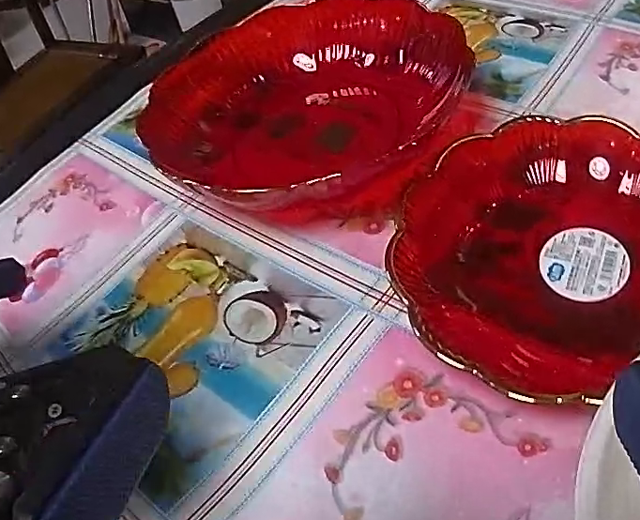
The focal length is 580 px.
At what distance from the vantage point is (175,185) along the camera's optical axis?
35.8 centimetres

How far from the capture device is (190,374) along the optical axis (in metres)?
0.261

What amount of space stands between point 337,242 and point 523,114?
143 millimetres

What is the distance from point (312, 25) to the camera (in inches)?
15.10

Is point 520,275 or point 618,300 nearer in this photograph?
point 618,300

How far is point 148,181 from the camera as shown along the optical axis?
0.369 metres

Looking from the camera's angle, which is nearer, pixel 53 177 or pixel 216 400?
pixel 216 400

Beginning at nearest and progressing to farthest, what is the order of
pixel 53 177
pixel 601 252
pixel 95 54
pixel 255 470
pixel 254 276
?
pixel 255 470, pixel 601 252, pixel 254 276, pixel 53 177, pixel 95 54

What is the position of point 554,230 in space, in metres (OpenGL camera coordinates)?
(0.113, 0.013, -0.264)

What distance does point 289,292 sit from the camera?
28.1 centimetres

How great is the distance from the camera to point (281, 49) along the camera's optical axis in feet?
1.280

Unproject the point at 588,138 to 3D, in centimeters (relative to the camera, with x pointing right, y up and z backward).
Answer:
(13.6, 6.1, -26.7)

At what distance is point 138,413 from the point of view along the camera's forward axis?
10.3cm

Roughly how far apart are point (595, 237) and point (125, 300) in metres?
0.244

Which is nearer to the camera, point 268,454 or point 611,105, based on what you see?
point 268,454

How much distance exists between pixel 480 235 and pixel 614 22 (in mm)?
250

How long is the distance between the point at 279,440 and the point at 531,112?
0.241 m

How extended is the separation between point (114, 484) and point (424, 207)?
206 mm

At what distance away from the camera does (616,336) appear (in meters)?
0.220

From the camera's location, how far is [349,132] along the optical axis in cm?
35.2

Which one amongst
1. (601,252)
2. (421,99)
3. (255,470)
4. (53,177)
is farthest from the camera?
(53,177)

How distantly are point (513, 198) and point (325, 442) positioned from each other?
0.151 m

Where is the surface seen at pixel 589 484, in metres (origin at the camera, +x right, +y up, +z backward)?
(0.076, -0.068, -0.147)
